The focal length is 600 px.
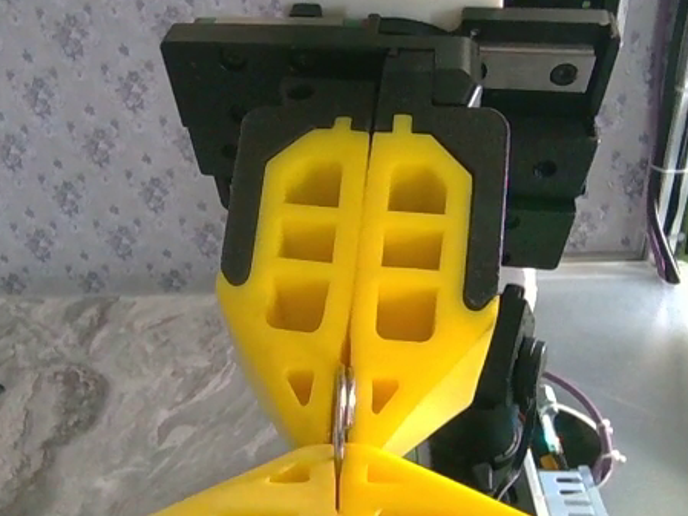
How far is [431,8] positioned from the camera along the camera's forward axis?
136 mm

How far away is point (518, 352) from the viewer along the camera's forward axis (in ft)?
1.30

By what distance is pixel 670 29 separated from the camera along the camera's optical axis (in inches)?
24.63

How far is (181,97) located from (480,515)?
11.1 centimetres

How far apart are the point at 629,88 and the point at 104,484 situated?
648 millimetres

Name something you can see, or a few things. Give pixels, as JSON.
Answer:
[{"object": "thin keyring", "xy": [342, 417]}]

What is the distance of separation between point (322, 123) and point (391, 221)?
0.03 m

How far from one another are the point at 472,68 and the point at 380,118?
0.88 inches

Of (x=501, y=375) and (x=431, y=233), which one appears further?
(x=501, y=375)

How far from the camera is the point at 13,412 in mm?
548

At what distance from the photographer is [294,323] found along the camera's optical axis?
116 millimetres

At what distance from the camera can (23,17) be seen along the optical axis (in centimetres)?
65.6

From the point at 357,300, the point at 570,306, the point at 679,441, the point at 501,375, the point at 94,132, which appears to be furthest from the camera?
the point at 94,132

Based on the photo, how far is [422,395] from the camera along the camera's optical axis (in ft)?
0.33

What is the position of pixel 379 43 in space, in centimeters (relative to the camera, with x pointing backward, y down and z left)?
(-12.8, -4.6, -0.7)

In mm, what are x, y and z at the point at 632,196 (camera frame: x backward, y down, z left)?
(-718, -73, -341)

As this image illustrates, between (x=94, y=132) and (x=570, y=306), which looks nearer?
(x=570, y=306)

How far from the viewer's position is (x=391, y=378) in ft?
0.34
